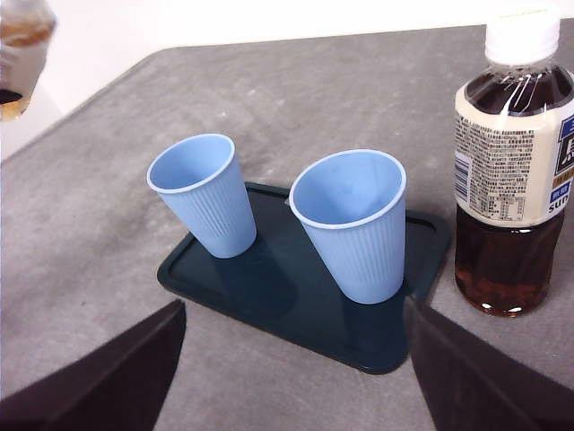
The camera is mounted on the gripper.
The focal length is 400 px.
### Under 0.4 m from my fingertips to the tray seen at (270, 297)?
Yes.

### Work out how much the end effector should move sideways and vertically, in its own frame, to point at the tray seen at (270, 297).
0.022 m to the left / 0.130 m down.

